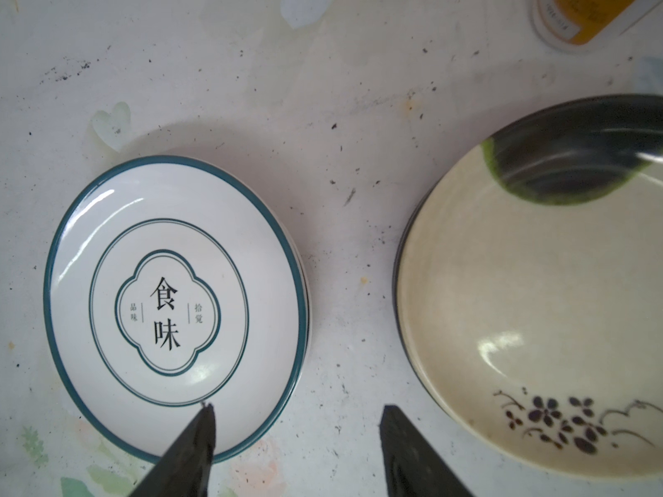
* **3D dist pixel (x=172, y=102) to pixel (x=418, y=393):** 247 mm
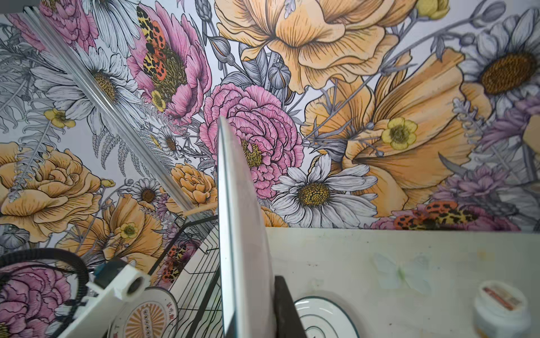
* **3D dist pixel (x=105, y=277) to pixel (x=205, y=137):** 466 mm
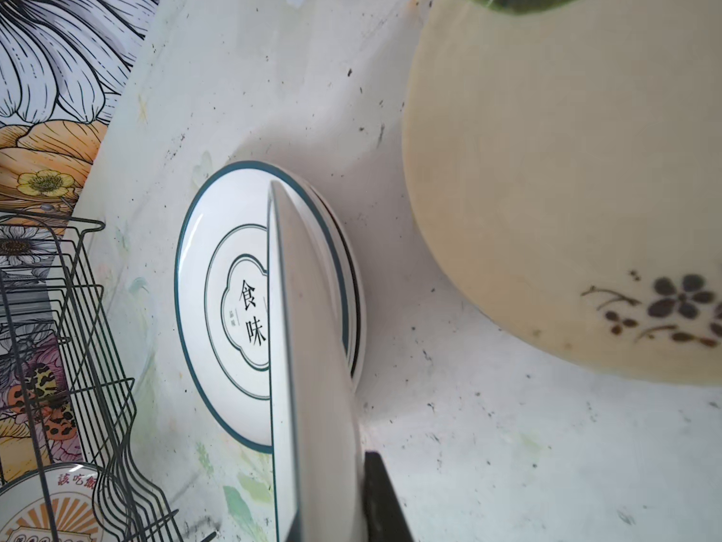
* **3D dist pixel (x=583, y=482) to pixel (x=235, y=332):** 221 mm
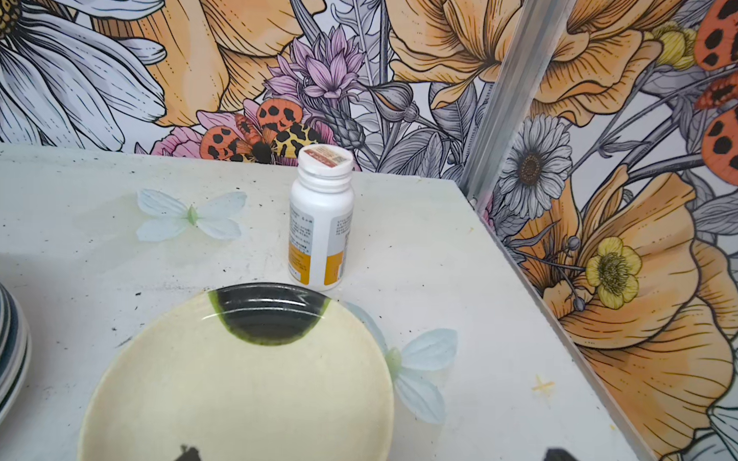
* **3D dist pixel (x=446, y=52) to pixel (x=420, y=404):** 388 mm
